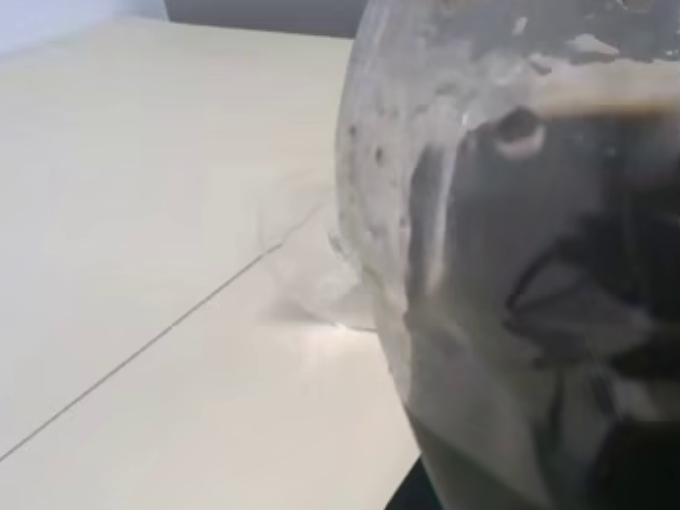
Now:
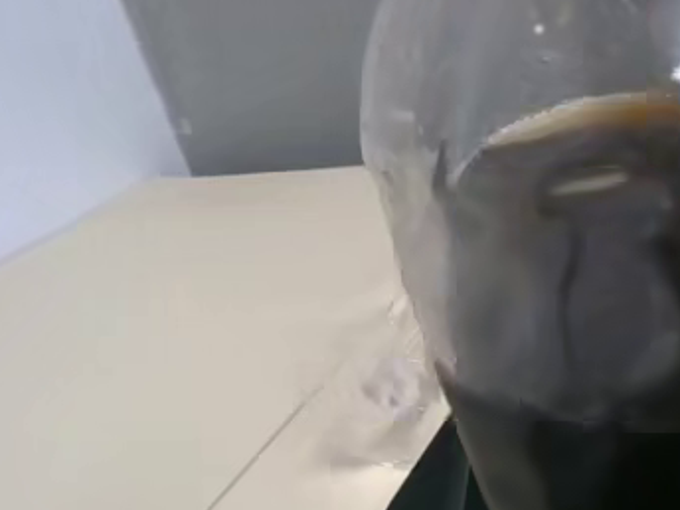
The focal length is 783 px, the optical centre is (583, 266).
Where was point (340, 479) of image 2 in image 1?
[292, 332]
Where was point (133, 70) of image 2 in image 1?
out of view
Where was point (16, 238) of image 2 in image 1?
out of view
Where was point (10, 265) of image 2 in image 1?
out of view
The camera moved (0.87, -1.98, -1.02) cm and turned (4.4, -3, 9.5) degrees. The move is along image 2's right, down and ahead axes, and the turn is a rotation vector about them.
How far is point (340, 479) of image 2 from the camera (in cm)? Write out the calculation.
Match in image 1: (292, 332)
Lens distortion: small
Corrected for the turn = (292, 332) rotated by (-4.4, 3, -9.5) degrees = (354, 435)
Shift in y = 435 - 479 = -44 px
Pixels from centre = 435 - 266 = 169 px
Depth = (focal length · move down - pixels from centre · move ahead) / shift = (783 · (-1.98) - 169 · (-1.02)) / (-44) = (-1550.34 - (-172.38)) / (-44) = -1377.96 / (-44) = 31.3 cm
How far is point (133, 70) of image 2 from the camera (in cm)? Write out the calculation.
Match in image 1: out of view, so can't triangulate
Depth ≈ 75.3 cm
